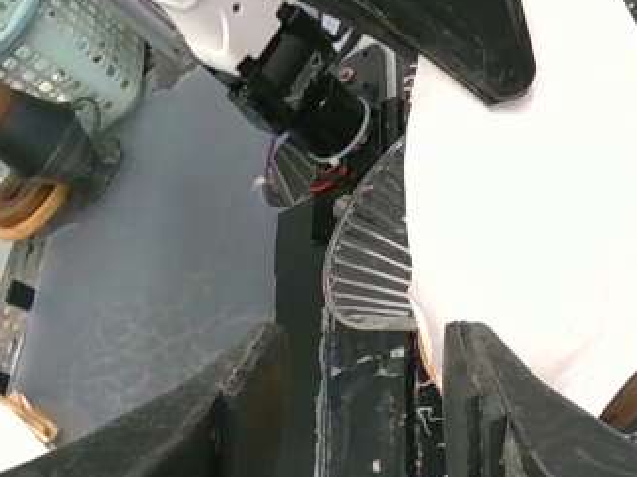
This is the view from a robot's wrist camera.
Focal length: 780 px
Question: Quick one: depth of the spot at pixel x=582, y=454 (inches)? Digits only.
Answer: 3

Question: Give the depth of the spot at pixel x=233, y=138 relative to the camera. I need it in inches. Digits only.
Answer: 31

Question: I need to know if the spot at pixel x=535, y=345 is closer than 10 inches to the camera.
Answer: yes

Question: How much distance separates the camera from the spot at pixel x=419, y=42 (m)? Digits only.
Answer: 0.16

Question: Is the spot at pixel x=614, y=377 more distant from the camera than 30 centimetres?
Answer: no

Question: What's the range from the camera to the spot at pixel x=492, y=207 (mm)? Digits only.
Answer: 161

